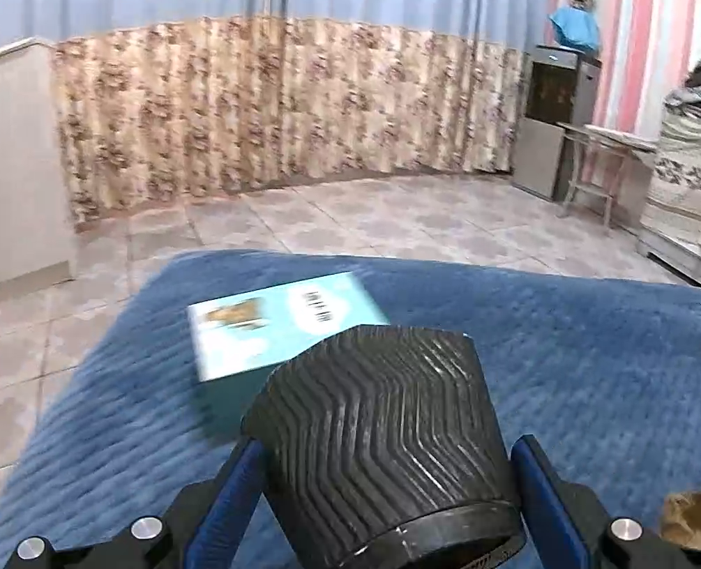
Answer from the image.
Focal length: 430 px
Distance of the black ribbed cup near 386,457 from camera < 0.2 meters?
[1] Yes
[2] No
1
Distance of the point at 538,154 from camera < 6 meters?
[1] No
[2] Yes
2
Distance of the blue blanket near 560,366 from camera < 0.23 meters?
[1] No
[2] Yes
1
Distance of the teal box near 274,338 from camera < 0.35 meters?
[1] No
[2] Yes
2
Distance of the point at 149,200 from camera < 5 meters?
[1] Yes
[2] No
1
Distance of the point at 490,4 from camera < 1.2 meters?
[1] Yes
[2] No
2
